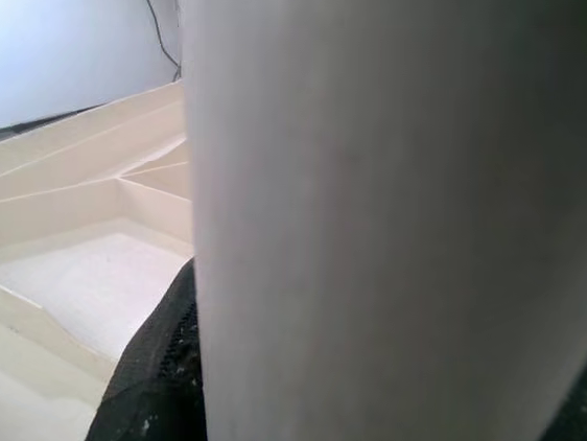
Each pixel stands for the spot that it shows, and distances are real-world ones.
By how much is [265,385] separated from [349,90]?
43 mm

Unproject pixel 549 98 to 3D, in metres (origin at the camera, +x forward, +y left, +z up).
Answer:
(0.046, -0.028, 0.013)

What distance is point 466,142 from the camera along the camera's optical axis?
47 mm

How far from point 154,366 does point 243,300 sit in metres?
0.018

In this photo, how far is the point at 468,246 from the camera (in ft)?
0.170

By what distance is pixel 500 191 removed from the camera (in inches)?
1.94

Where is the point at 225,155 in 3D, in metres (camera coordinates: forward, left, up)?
(0.057, 0.009, 0.009)

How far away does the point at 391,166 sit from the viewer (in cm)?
5.0

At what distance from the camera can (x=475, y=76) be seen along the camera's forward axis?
0.148 ft

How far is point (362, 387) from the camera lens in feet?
0.198

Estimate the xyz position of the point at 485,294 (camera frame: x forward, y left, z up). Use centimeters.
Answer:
(5.4, -2.4, -0.9)

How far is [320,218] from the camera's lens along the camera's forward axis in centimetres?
5.4

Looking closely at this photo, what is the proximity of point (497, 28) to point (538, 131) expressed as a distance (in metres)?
0.012

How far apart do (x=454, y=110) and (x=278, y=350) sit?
3.9 centimetres

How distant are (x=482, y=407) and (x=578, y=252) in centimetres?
2.6

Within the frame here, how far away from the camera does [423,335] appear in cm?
5.6

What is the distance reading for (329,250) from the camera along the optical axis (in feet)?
0.179

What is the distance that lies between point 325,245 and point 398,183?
0.012 metres
